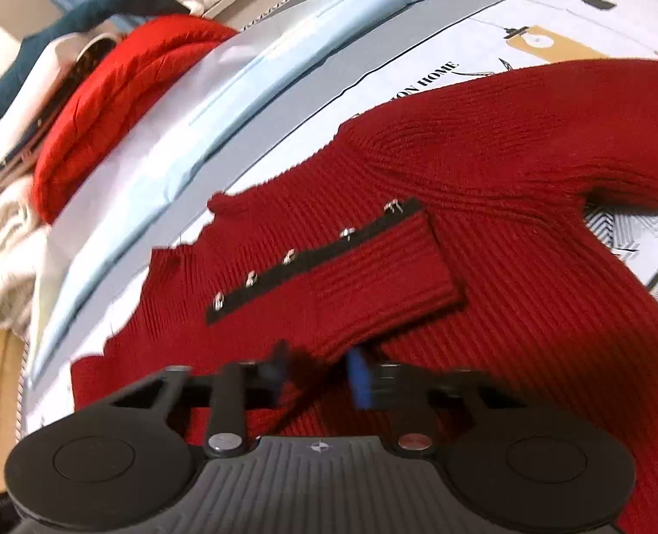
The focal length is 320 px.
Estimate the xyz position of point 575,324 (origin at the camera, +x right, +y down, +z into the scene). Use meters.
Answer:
(0.110, 0.025, 0.110)

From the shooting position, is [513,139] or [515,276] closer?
[515,276]

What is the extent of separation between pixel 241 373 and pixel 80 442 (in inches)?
2.05

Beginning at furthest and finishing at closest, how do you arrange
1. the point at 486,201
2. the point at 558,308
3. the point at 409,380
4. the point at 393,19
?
1. the point at 393,19
2. the point at 486,201
3. the point at 558,308
4. the point at 409,380

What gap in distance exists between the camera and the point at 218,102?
462mm

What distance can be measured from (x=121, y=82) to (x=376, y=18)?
42.7 centimetres

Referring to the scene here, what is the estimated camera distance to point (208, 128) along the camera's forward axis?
439 mm

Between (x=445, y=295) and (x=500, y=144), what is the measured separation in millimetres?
112

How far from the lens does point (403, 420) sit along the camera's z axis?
2.54 inches

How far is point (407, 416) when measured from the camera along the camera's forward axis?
6.6 centimetres

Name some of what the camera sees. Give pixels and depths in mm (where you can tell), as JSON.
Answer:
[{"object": "sweater", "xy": [517, 264], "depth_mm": 138}, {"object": "folded-in sleeve", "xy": [388, 286]}, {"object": "studded strip", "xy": [315, 251]}, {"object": "bright red garment", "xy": [121, 93], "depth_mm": 417}]

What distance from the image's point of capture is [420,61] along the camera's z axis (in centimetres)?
27.0

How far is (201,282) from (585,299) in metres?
0.272

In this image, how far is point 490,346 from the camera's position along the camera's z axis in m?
0.128

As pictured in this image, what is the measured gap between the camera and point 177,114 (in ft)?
1.623

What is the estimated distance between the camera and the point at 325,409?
0.142 meters

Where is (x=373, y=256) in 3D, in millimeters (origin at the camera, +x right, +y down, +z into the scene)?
(22, -5, 158)

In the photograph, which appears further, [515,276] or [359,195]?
[359,195]
